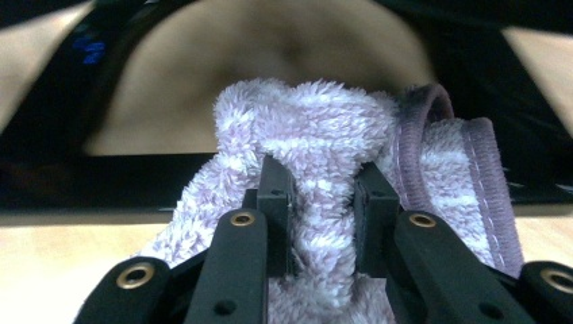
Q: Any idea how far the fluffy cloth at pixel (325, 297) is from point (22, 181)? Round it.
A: 15 centimetres
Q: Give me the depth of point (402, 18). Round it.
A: 20 centimetres
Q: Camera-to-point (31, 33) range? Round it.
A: 20 centimetres
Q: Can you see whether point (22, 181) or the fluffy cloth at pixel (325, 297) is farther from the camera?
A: point (22, 181)
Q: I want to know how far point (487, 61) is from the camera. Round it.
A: 17 centimetres
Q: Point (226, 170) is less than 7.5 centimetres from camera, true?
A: nope
